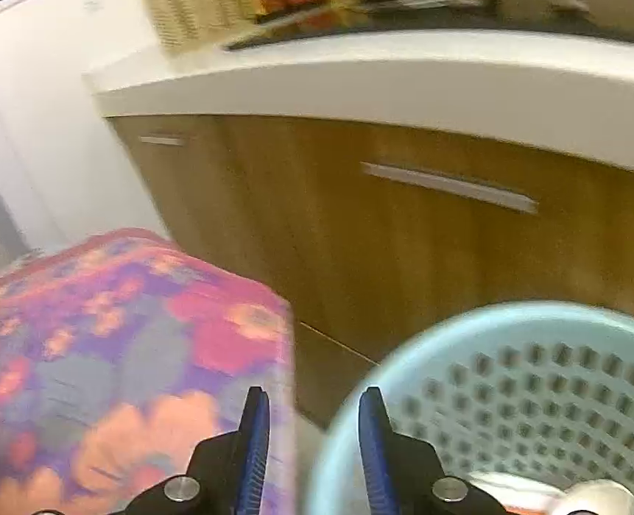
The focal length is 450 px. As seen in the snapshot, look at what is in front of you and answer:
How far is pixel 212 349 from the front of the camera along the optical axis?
0.258m

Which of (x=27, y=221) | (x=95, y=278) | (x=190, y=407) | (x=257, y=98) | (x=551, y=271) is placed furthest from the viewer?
(x=27, y=221)

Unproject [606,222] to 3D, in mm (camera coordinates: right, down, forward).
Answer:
(180, -25, 241)

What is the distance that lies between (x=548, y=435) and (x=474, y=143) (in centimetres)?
25.3

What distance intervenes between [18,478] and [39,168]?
662 mm

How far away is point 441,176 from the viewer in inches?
12.57

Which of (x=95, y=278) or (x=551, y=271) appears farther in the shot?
(x=95, y=278)

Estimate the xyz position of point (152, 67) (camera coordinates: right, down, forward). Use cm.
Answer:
(-30.4, -36.0, 75.5)

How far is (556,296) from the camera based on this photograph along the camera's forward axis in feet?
1.001

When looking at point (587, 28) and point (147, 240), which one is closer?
point (587, 28)

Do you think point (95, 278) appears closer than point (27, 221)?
Yes

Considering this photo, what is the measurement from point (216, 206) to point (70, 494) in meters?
0.515

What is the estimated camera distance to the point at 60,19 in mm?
645

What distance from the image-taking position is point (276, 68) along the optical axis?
360mm

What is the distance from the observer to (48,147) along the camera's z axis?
0.705 metres

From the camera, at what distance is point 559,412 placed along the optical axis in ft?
1.038

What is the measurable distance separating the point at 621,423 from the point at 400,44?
33.3 cm

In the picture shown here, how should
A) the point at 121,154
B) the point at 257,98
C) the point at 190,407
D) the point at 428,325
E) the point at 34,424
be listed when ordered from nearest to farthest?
the point at 190,407
the point at 34,424
the point at 257,98
the point at 428,325
the point at 121,154

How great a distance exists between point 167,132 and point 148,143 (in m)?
0.105

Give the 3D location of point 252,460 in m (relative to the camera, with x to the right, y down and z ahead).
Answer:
(-0.014, 0.043, 0.089)

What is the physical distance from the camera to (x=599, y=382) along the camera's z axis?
282 mm

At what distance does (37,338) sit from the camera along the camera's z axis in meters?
0.321

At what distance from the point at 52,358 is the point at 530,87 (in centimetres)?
36.4
